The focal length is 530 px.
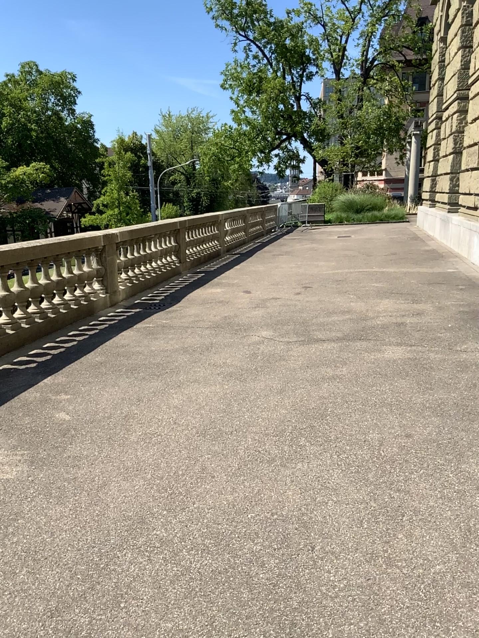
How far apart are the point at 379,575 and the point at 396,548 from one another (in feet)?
0.62

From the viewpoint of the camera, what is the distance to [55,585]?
210cm

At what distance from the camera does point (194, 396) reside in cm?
400

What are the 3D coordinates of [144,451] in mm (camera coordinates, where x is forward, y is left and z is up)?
(3178, 561, -834)

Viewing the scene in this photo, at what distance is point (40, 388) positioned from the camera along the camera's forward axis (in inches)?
175

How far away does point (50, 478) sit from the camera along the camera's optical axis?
2.93m

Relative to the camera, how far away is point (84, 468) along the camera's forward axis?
3012mm

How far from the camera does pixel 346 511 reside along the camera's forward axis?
8.16 ft

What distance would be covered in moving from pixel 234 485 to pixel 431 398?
5.68 ft

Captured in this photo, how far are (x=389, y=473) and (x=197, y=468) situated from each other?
103cm

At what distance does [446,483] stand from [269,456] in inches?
37.4

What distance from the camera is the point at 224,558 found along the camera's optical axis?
2.21 meters

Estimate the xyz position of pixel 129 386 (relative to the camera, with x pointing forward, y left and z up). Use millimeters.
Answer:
(4312, 883, -604)

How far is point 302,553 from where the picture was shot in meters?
2.21

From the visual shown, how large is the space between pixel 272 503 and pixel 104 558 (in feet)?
2.65

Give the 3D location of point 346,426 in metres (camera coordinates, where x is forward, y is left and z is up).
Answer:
(3.40, -0.69, -0.73)

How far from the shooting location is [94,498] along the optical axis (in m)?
2.70
